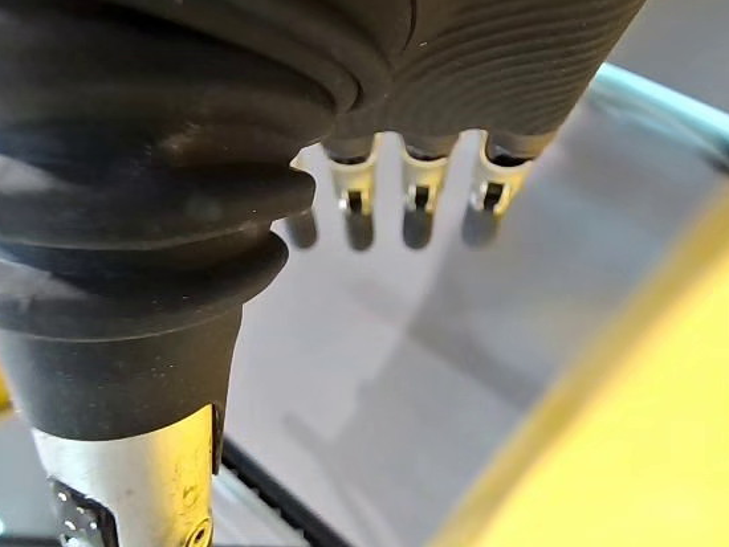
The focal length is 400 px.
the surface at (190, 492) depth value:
8.4 centimeters
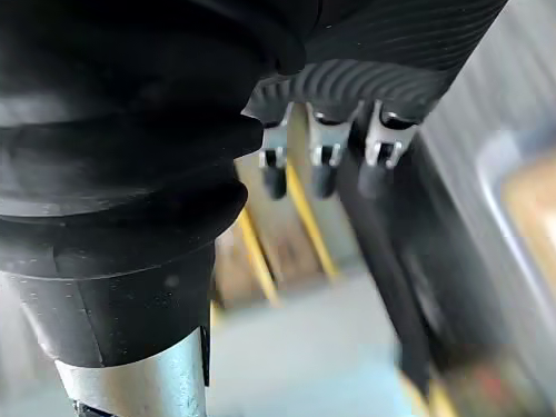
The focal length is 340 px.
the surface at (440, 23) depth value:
8.1 centimeters
